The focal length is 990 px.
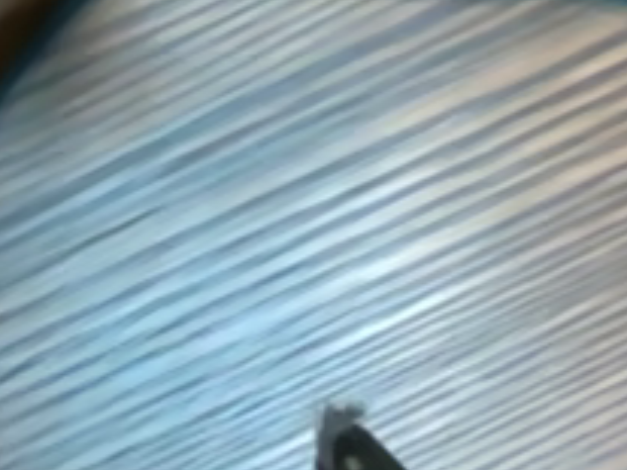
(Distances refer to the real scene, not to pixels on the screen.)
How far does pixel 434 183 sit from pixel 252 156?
0.027 metres

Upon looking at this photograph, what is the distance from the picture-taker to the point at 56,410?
0.137m

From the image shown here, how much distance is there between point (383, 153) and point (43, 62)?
0.047m

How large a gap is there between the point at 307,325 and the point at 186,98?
40 mm

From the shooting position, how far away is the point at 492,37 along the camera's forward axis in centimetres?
13.3

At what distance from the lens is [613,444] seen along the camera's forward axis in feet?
0.578

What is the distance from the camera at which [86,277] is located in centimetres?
12.9

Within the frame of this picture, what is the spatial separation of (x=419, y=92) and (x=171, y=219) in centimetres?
3.7

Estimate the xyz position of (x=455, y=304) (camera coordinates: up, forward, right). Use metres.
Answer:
(-0.010, 0.152, 0.020)

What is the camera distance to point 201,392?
0.144 m

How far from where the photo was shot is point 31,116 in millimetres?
116

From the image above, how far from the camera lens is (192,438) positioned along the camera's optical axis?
14.7cm

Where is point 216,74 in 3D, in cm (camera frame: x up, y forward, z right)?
(2.0, 12.2, -1.2)

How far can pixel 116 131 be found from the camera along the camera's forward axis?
121mm

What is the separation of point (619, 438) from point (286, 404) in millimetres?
60

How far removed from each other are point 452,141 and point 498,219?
0.051 ft

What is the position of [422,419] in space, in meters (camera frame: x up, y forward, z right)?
(-0.028, 0.160, 0.016)

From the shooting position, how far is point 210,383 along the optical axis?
0.144 metres
